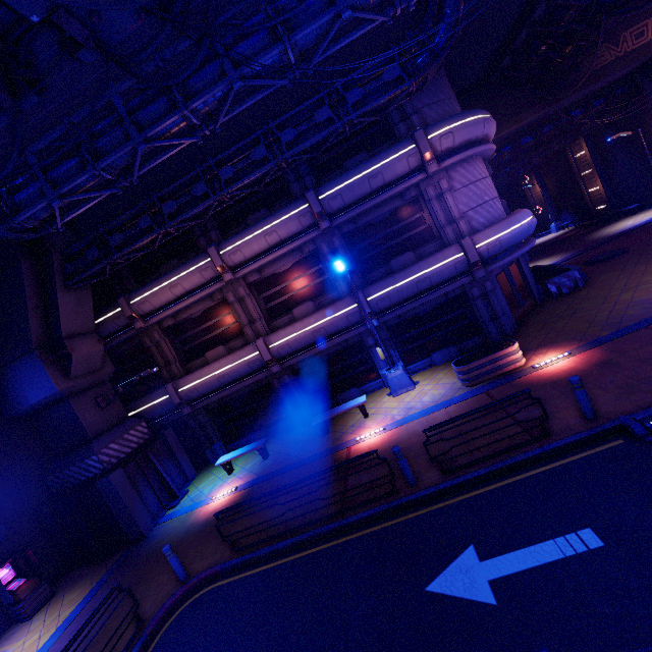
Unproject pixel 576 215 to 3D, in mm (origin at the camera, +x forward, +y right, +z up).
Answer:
(33875, 25988, 11486)

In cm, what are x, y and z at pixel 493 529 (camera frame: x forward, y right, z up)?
(623, 320, -388)

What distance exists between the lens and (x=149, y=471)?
13.9m

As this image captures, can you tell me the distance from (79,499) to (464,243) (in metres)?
18.1

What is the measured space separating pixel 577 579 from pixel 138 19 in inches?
478

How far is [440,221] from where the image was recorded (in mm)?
14016

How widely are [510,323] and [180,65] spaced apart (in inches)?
591

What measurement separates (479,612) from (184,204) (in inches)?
539

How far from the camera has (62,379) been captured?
1283 cm

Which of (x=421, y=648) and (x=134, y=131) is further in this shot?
(x=134, y=131)

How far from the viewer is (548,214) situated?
3678 centimetres

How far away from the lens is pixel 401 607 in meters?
5.65

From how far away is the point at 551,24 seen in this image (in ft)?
50.6

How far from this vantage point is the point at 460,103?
20.4m

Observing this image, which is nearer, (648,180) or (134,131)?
(134,131)

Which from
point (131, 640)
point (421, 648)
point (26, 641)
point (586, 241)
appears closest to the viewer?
point (421, 648)

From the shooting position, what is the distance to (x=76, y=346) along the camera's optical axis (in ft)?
43.5

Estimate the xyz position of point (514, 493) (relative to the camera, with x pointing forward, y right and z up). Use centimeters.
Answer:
(676, 392, -347)

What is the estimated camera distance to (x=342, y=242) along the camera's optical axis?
14.6 metres

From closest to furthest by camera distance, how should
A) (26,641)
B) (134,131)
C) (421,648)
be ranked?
(421,648) → (134,131) → (26,641)

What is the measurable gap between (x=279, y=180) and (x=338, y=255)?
4.33 m

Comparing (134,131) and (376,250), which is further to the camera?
(376,250)

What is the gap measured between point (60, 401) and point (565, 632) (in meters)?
16.3
